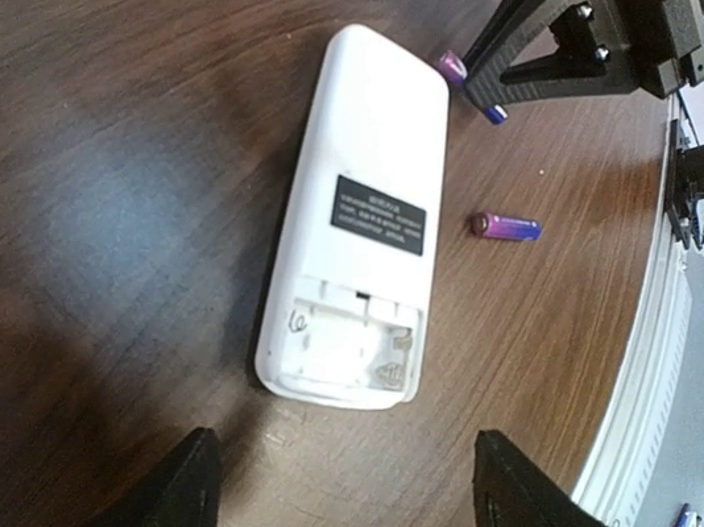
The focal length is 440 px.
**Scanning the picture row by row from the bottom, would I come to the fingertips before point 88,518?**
no

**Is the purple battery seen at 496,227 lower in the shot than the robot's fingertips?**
no

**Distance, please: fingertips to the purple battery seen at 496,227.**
roughly 5.0 inches

